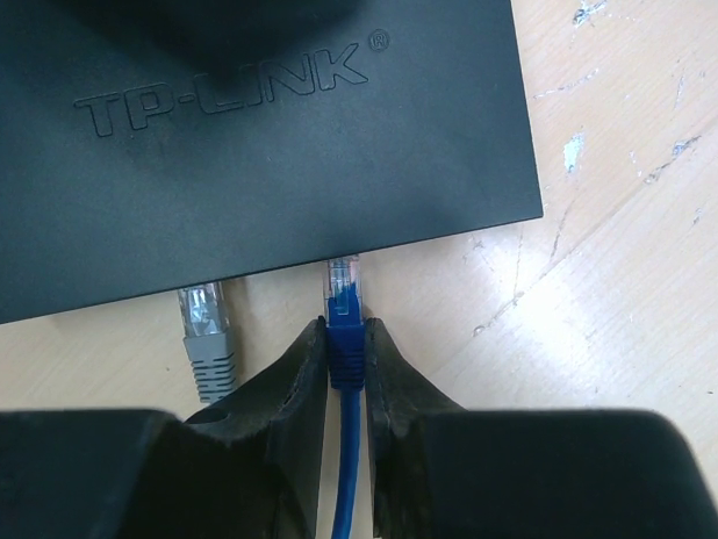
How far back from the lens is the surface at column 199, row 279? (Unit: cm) 12.6 cm.
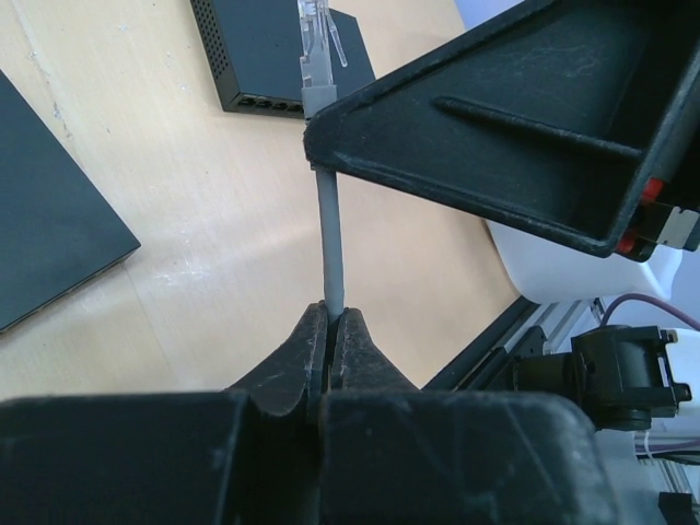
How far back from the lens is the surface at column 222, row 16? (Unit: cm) 28.5 cm.
